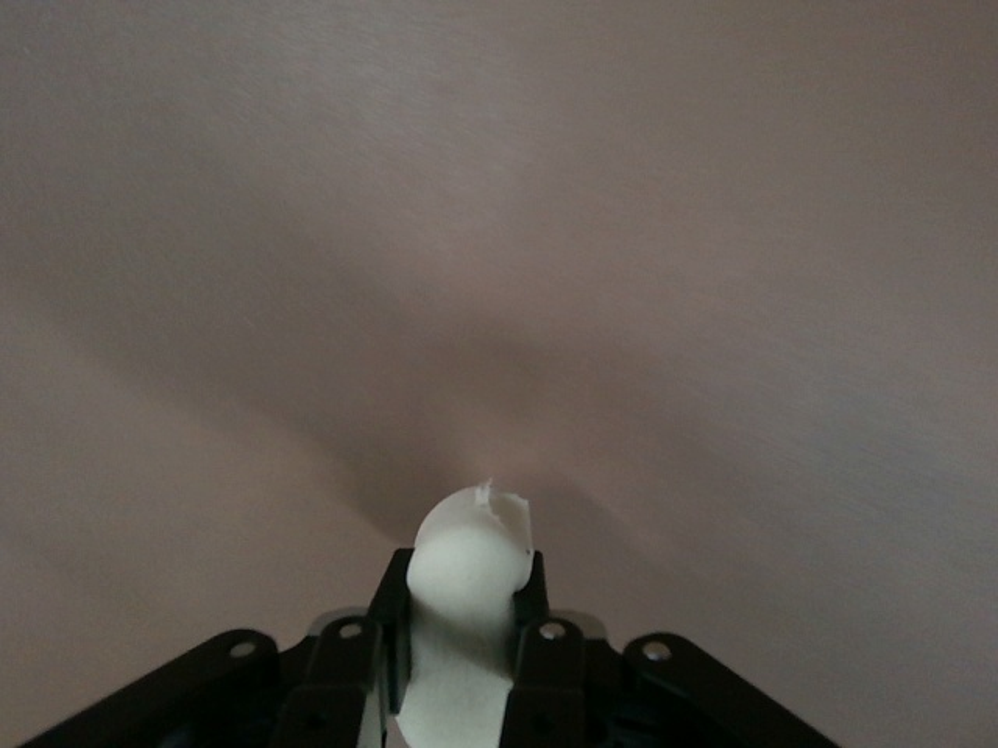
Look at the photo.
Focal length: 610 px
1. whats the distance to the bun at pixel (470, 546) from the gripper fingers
The fingertips are 3.9 centimetres from the bun at pixel (470, 546).
